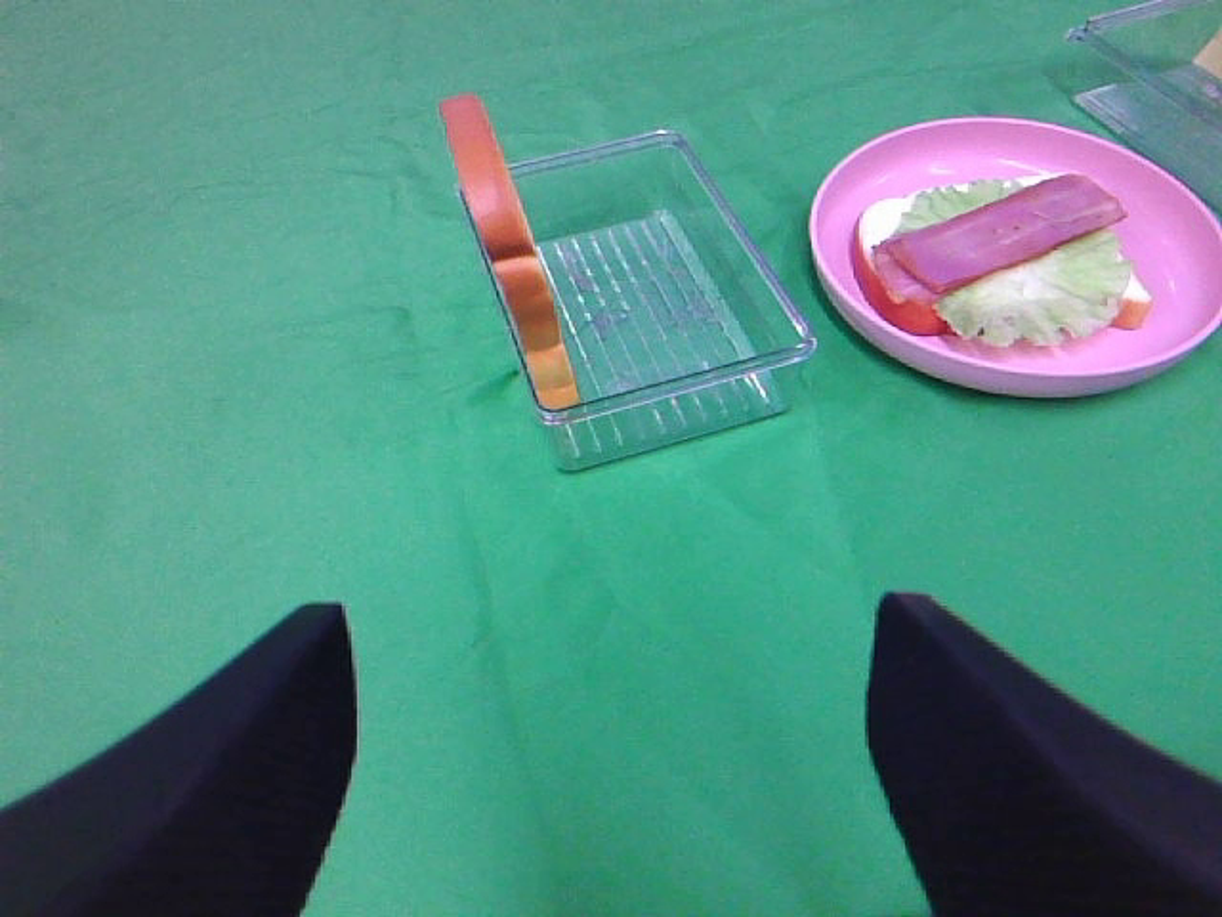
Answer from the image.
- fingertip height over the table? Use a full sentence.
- The tool tip's height over the table is 24.3 cm.
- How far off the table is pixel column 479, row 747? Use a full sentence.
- Measured up from the table, pixel column 479, row 747 is at 0.0 cm.
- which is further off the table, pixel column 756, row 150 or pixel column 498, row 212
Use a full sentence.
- Of pixel column 756, row 150 and pixel column 498, row 212, pixel column 498, row 212 is higher.
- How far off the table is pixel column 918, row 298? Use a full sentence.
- Relative to the table, the height of pixel column 918, row 298 is 2.6 cm.
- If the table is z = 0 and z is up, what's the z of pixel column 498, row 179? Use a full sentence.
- Measured up from the table, pixel column 498, row 179 is at 12.7 cm.
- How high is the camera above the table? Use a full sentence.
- The lens's height over the table is 35.5 cm.
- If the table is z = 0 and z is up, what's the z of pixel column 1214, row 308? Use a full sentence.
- Measured up from the table, pixel column 1214, row 308 is at 2.3 cm.
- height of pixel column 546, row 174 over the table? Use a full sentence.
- Pixel column 546, row 174 is 3.7 cm above the table.
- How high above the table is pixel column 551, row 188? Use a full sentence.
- Relative to the table, the height of pixel column 551, row 188 is 2.7 cm.
